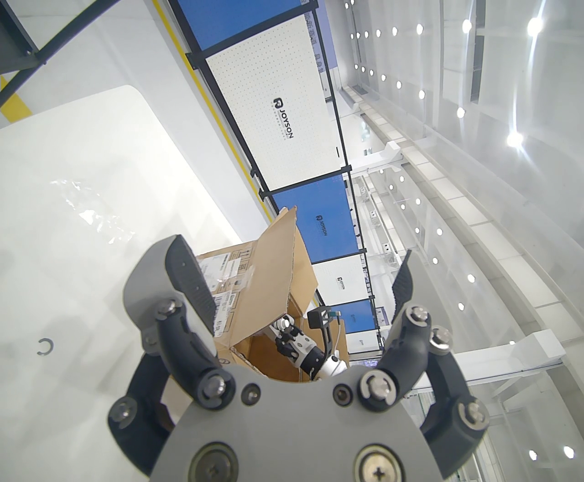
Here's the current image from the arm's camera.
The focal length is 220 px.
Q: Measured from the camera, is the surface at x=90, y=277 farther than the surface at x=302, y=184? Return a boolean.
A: False
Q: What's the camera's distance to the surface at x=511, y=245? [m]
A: 4.49
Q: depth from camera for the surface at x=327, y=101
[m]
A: 2.13
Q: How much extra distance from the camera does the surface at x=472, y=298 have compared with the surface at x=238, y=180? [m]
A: 2.96
